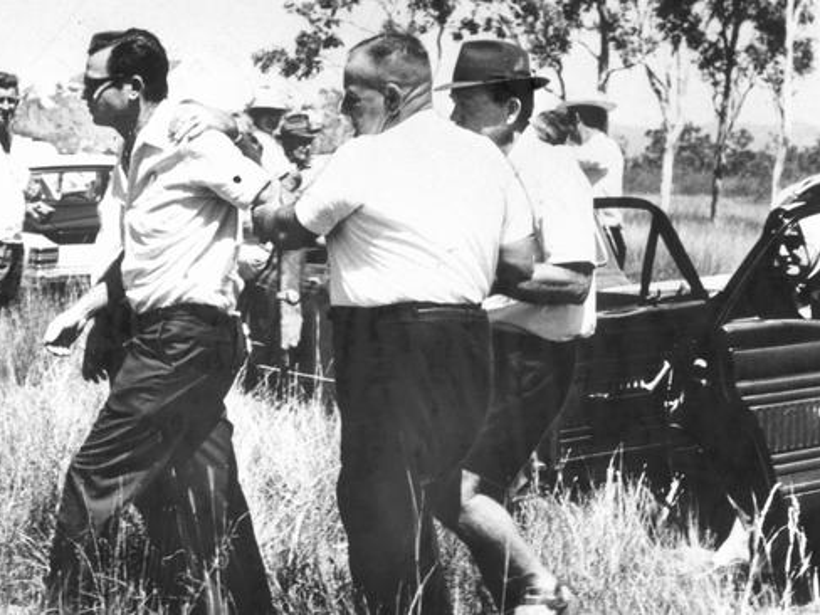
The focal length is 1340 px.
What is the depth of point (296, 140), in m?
8.312
